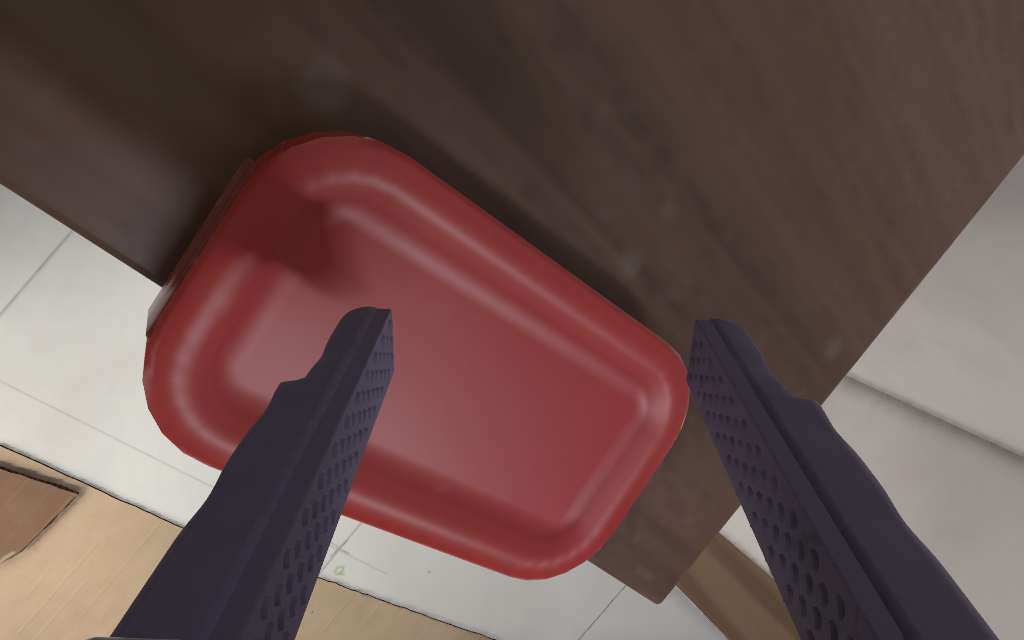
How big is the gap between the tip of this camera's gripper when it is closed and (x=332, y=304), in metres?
0.060

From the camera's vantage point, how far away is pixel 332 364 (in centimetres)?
13.6

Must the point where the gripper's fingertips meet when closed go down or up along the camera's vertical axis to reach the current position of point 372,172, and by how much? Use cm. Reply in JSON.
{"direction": "up", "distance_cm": 4.3}

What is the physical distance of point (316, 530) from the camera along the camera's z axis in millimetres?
105

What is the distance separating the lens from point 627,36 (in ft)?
0.737

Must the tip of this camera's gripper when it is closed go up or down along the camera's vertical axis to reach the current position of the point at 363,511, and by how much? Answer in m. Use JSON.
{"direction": "down", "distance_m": 0.051}

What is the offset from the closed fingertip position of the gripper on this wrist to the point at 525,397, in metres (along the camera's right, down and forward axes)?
(-0.003, 0.019, 0.056)

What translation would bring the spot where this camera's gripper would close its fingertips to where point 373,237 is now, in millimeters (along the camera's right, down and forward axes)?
(-44, -28, 19)

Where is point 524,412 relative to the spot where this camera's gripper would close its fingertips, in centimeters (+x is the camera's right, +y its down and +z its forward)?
(-0.3, 2.4, 5.8)

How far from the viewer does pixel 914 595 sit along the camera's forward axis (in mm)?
84

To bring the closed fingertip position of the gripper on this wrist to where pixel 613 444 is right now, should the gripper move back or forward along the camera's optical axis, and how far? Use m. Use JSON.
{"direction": "forward", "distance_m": 0.079}

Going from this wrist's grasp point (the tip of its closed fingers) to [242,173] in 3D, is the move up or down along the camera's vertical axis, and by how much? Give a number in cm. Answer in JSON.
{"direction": "up", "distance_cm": 4.3}

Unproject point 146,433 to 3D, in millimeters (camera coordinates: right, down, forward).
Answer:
(-514, 159, 985)

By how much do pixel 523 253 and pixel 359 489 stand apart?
0.275ft

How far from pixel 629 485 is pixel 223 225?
0.527 feet

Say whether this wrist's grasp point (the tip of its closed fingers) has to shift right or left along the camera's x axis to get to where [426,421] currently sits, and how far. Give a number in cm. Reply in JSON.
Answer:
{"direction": "left", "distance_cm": 3.3}

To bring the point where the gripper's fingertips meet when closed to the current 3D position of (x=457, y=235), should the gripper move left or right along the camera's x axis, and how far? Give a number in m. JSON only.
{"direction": "left", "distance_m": 0.022}

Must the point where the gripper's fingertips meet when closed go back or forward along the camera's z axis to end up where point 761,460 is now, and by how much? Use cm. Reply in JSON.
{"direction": "back", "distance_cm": 5.0}

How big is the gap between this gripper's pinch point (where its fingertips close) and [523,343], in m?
0.050
